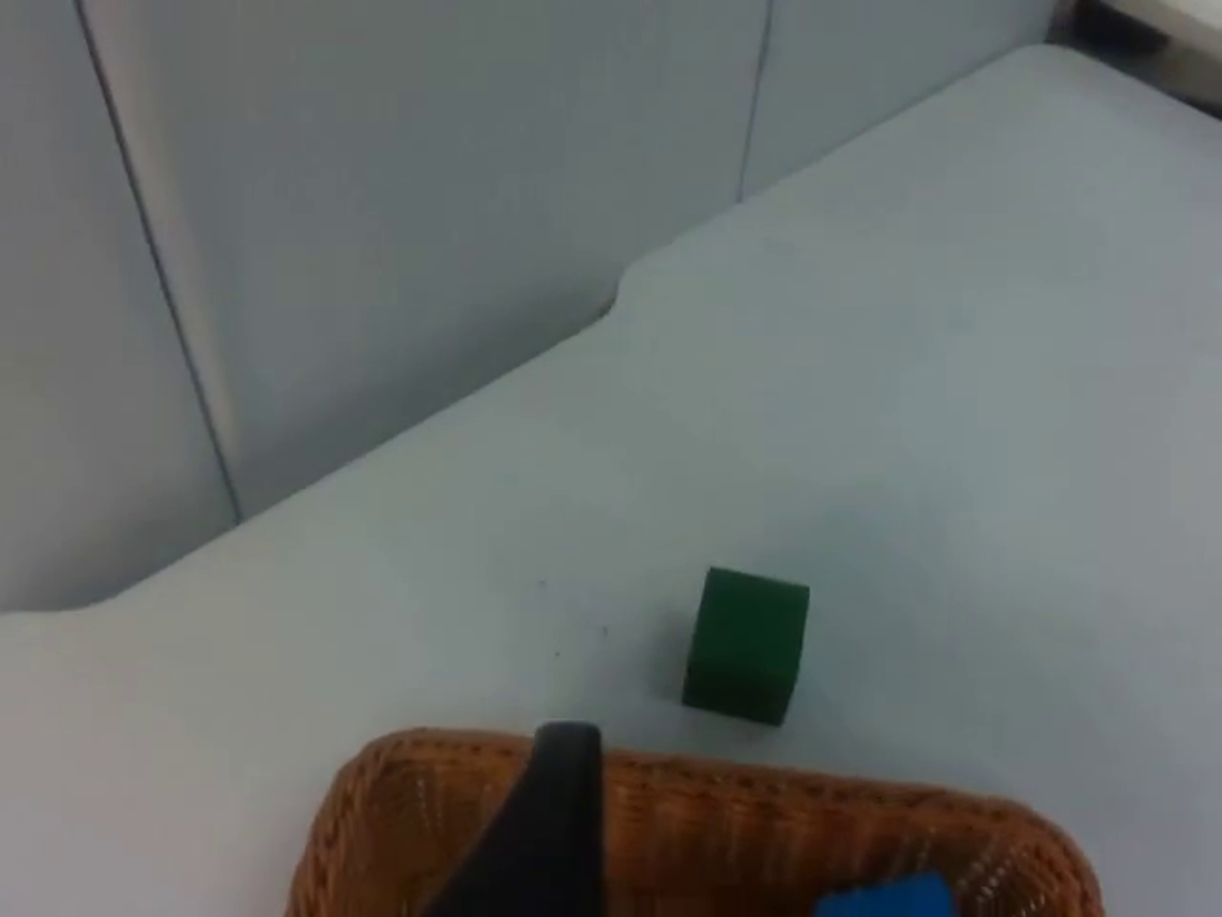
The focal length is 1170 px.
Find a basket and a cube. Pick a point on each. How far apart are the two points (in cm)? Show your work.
Basket: at (701, 835), depth: about 46.9 cm
Cube: at (745, 658), depth: about 51.4 cm
Offset across the image: about 6.8 cm
Depth offset = 51.4 - 46.9 = 4.5 cm
Straight-line distance = sqrt(offset across the image^2 + depth offset^2) = sqrt(6.8^2 + 4.5^2) = 8.2 cm
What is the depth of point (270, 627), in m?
0.571
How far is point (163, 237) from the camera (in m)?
0.512
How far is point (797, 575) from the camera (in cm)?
60.8
